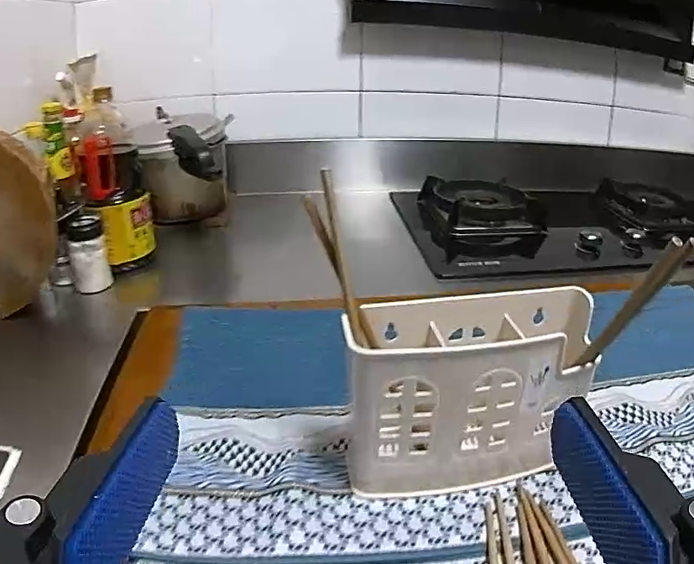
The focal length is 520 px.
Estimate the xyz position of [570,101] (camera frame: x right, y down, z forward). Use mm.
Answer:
(551, -443, 1142)

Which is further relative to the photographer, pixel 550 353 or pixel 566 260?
pixel 566 260

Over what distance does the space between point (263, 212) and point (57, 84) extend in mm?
525

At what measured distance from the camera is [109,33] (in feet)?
3.182

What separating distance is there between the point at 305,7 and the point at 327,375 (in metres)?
0.836

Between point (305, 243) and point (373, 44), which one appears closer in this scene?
point (305, 243)

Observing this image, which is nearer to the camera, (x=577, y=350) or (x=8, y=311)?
(x=577, y=350)

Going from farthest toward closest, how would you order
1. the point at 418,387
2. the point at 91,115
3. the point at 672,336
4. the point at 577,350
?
the point at 91,115 → the point at 672,336 → the point at 577,350 → the point at 418,387

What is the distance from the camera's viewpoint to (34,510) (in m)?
0.070

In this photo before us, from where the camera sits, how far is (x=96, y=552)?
7.2cm

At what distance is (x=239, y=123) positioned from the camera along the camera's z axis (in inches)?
43.36

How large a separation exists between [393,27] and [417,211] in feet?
1.369

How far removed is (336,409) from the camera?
1.577ft

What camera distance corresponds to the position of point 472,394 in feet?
1.114

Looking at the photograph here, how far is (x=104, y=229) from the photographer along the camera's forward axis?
73.3 cm

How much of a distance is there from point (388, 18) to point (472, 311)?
815mm

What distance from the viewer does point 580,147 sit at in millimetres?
1170

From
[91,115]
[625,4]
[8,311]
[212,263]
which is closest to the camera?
[8,311]

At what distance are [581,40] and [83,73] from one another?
1.124 meters

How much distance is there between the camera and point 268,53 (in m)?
1.037

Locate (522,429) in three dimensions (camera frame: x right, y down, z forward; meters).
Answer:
(0.133, 0.113, 0.368)

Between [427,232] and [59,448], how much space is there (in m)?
0.718

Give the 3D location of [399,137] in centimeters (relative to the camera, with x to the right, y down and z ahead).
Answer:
(11.8, -32.9, 114.4)
